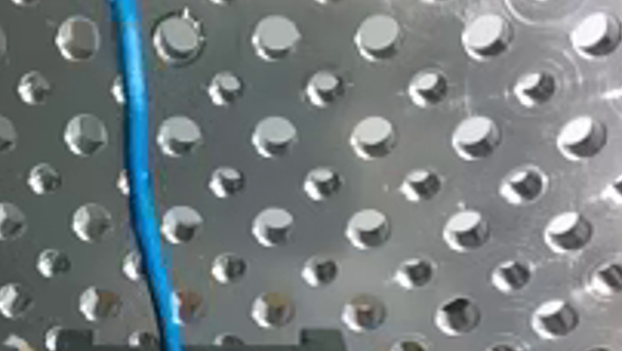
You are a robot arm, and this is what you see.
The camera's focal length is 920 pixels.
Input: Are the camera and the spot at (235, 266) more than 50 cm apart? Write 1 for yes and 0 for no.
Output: 0
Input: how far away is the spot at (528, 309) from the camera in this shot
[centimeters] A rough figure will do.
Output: 21 cm
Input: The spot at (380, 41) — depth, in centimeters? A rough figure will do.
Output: 19 cm
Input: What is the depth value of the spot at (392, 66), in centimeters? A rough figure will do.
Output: 19 cm
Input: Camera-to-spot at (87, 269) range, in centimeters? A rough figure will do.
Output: 20 cm
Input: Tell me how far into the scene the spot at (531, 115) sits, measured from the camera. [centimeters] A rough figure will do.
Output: 19 cm
